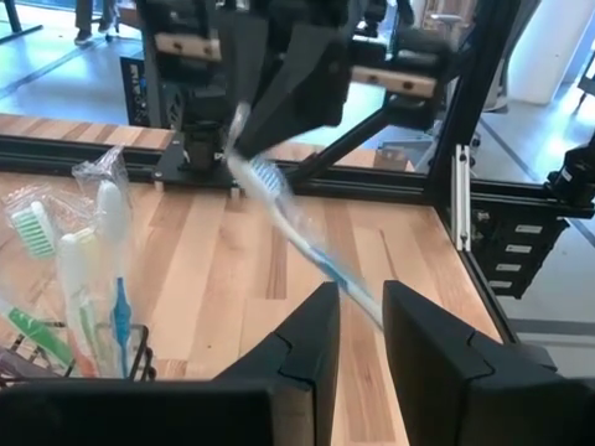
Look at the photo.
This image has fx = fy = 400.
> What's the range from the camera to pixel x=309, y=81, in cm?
21.0 cm
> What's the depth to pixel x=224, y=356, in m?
0.371 m
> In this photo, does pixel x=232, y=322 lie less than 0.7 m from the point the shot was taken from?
Yes
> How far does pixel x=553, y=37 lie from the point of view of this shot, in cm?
337.5 cm
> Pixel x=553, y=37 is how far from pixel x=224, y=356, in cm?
419.1 cm
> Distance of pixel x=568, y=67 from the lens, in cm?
351.2 cm
